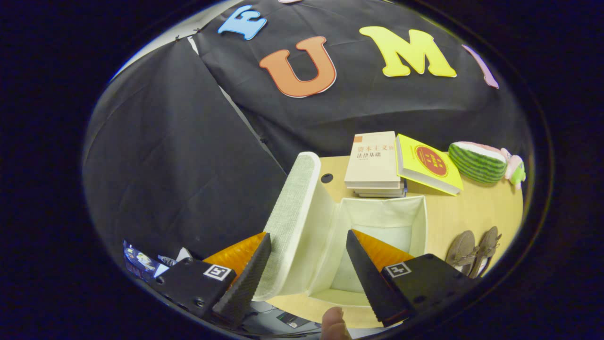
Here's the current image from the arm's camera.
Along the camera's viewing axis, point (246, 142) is 82.3 cm out.
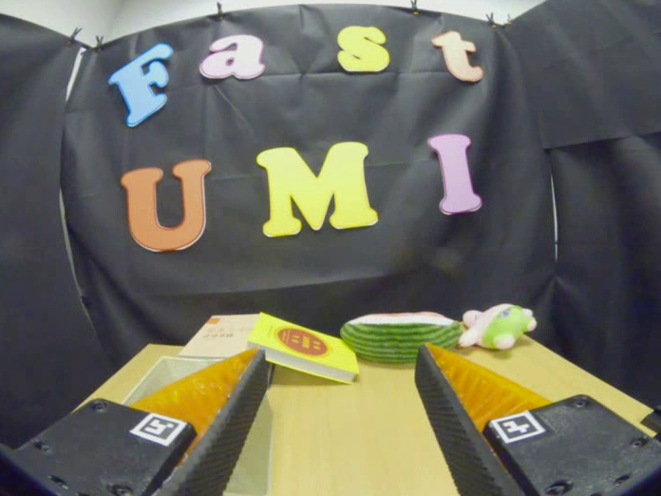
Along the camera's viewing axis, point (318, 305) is 92.9 cm out.
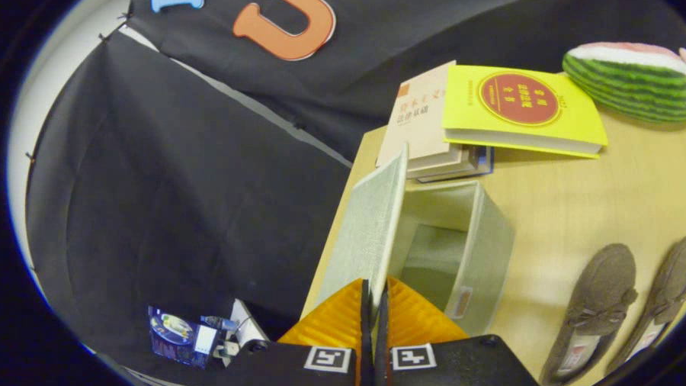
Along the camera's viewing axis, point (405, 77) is 59.1 cm out.
